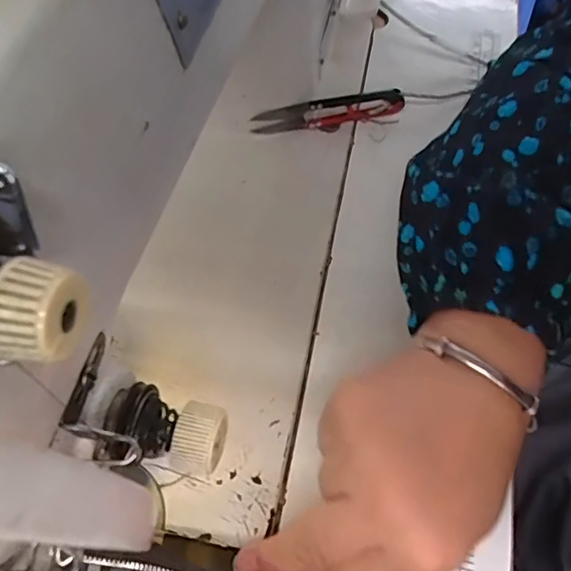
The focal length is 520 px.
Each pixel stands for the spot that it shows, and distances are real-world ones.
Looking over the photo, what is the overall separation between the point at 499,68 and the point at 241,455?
0.894 feet

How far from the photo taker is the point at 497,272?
0.230 meters

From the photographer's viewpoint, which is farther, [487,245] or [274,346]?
[274,346]

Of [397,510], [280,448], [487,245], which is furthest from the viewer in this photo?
[280,448]

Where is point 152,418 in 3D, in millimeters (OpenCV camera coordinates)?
(-40, 40, 156)

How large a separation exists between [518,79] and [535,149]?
5.3cm

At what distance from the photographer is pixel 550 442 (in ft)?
1.409

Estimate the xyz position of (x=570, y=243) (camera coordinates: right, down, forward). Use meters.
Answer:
(0.126, -0.019, 0.227)

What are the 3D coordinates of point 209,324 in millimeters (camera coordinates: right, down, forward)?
(-45, 23, 307)

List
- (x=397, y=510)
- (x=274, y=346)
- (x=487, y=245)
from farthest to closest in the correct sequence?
1. (x=274, y=346)
2. (x=487, y=245)
3. (x=397, y=510)

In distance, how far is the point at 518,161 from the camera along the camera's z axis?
25.8cm

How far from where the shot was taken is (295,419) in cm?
27.9

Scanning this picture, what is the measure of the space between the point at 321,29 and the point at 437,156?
0.382ft

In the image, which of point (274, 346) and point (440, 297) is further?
point (274, 346)

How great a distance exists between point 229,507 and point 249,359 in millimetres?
79

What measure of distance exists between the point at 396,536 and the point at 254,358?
0.133 m

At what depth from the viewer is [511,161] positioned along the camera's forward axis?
25.9 cm

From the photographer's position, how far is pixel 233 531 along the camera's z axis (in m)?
0.253

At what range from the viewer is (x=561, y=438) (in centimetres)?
42.8

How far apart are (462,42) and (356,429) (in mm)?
385

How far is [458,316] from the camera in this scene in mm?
228

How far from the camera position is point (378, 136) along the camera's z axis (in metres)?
0.364

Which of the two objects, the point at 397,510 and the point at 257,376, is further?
the point at 257,376
